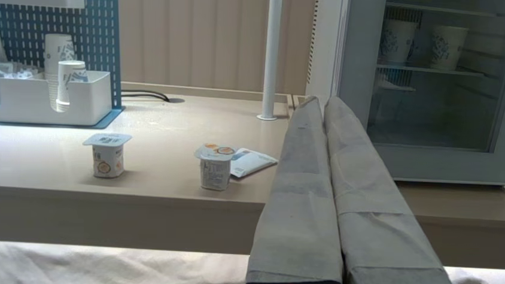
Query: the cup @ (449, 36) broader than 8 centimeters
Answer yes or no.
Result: no
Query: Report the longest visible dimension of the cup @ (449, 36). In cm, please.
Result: 9.0 centimeters
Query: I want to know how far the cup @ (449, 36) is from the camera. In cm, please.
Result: 80.0 centimeters
